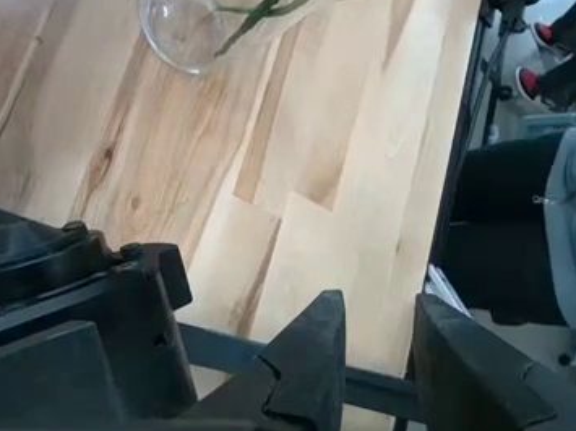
Measured from the camera, the spot at pixel (313, 138) is 39 centimetres away.
The range from the camera to the spot at pixel (130, 185) is 29 centimetres.
Relative to the camera, the spot at pixel (205, 12) sits at a depth of 32 centimetres.
